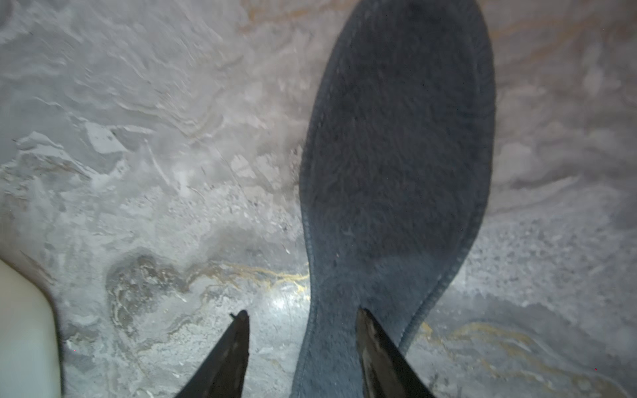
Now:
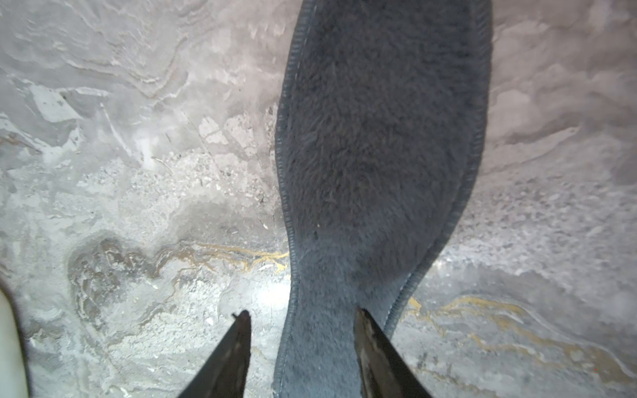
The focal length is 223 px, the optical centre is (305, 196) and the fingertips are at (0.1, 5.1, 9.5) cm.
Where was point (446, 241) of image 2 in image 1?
[456, 273]
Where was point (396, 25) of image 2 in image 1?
[409, 89]
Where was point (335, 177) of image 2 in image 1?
[353, 214]
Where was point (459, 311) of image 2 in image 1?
[468, 337]
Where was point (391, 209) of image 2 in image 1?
[404, 243]
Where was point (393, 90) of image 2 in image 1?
[406, 142]
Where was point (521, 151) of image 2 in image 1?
[525, 196]
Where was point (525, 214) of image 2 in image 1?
[529, 251]
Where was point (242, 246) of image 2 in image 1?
[265, 268]
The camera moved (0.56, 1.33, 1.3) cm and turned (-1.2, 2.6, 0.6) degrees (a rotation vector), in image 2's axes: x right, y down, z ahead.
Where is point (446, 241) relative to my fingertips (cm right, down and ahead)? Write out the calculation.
Match in image 1: (456, 273)
Lens distortion: small, but non-square pixels can throw off triangulation
Depth ≈ 10.2 cm
Right of the camera = (x - centre x) × depth / focal length = (446 - 305) × 10.2 / 223 = 6.4 cm
Down from the camera = (y - centre y) × depth / focal length = (241 - 196) × 10.2 / 223 = 2.1 cm
From the fingertips = (right, down, depth) - fingertips = (6.4, 2.1, 10.2) - (0.1, 5.1, 9.5) = (6.3, -3.0, 0.7) cm
Between the fingers? no
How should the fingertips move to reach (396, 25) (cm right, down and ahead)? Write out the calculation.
Match in image 1: (409, 89)
Lens distortion: small
With the camera's turn undone = (409, 89) rotated by (1.2, -2.6, -0.6) degrees = (397, 84)
Disparity in y = 84 - 25 = 59 px
Pixels from centre = 84 - 196 = -112 px
Depth = (focal length × move down - pixels from centre × move ahead) / disparity = (223 × 1.33 - (-112) × 1.3) / 59 = (296.59 - (-145.6)) / 59 = 442.19 / 59 = 7.5 cm
Right of the camera ≈ 3.1 cm
Down from the camera ≈ -5.4 cm
From the fingertips = (right, down, depth) - fingertips = (3.1, -5.4, 7.5) - (0.1, 5.1, 9.5) = (3.0, -10.5, -2.0) cm
Between the fingers? no
